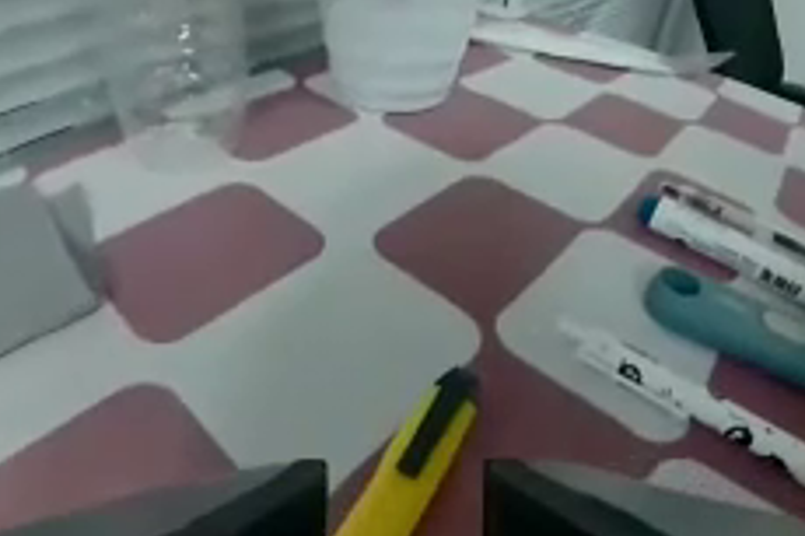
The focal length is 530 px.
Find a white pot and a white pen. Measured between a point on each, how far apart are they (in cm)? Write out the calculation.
White pot: at (393, 12), depth ≈ 26.9 cm
White pen: at (635, 373), depth ≈ 16.3 cm
Gap across the image ≈ 17.8 cm
Depth gap = 26.9 - 16.3 = 10.6 cm
Distance = √(gap across the image² + depth gap²) = √(17.8² + 10.6²) = 20.7 cm
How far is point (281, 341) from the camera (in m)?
0.171
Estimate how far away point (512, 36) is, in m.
0.443
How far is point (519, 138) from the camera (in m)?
0.302
